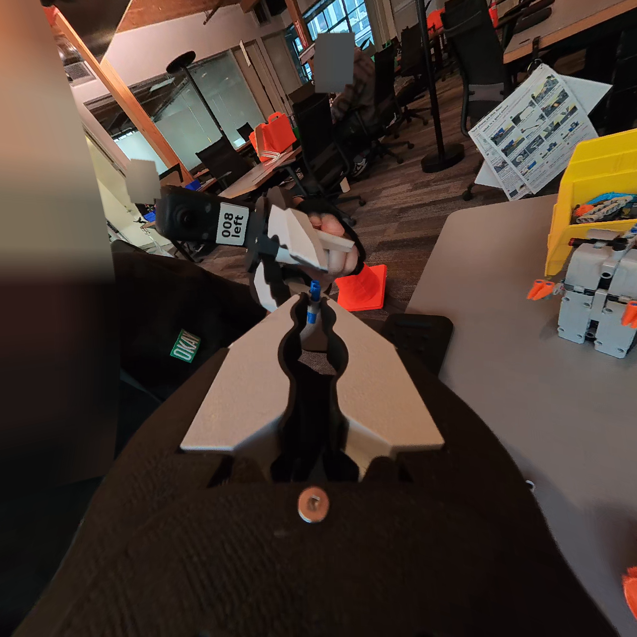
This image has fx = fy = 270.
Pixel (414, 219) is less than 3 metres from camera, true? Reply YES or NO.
YES

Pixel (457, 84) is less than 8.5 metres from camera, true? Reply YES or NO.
YES

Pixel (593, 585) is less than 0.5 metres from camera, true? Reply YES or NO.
YES

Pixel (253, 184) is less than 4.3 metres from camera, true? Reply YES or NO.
YES

